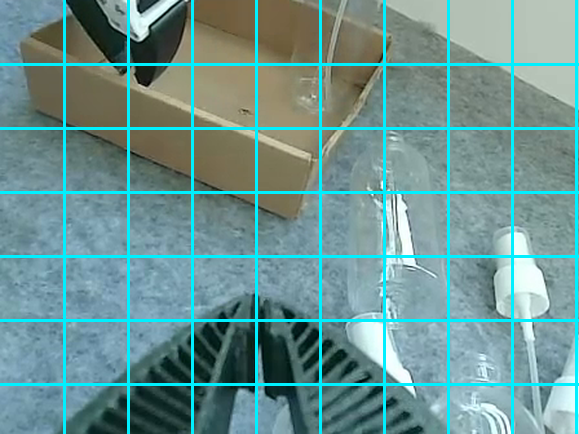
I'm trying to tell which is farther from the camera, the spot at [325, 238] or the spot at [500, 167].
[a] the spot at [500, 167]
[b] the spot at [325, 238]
[a]
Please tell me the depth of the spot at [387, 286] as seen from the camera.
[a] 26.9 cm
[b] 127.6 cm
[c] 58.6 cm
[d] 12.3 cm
[a]
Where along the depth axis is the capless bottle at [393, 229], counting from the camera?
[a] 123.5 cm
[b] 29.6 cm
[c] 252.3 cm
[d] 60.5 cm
[b]
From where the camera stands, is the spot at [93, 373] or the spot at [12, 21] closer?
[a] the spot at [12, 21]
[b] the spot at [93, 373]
[b]
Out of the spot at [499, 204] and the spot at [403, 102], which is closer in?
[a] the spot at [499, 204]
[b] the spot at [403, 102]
[a]
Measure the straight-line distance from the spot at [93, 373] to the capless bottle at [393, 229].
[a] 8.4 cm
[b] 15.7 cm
[b]
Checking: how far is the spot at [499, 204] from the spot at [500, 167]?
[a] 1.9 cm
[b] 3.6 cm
[b]
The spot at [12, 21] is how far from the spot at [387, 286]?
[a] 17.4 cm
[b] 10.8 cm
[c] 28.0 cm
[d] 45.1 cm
[c]
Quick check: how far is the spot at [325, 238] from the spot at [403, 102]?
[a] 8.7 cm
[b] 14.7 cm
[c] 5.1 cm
[b]
